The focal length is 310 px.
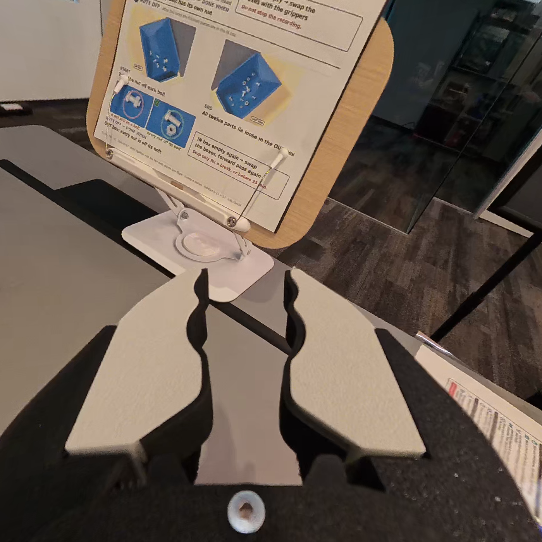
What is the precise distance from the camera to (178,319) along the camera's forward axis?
92 millimetres

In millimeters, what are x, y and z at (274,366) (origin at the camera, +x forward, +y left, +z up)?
(387, -3, -124)

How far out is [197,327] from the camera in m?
0.094

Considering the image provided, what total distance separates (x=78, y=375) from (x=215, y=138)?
13.41 inches

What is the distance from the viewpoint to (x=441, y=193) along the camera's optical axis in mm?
3765

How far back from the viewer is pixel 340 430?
6.4 cm

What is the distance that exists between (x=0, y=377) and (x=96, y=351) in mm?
308

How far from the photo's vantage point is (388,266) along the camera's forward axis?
2174 mm

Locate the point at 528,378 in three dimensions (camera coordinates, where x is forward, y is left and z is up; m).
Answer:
(1.647, -1.300, -0.562)

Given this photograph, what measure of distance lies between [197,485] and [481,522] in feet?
0.156

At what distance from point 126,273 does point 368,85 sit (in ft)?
1.207

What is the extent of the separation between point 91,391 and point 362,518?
0.198 feet

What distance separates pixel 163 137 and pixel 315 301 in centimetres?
35.7

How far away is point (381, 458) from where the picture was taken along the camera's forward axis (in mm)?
59

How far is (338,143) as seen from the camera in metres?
0.327

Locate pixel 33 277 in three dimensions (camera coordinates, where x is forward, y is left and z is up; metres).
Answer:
(0.384, 0.309, -0.010)

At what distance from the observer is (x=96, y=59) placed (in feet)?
9.874

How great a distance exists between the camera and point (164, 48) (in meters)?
0.371
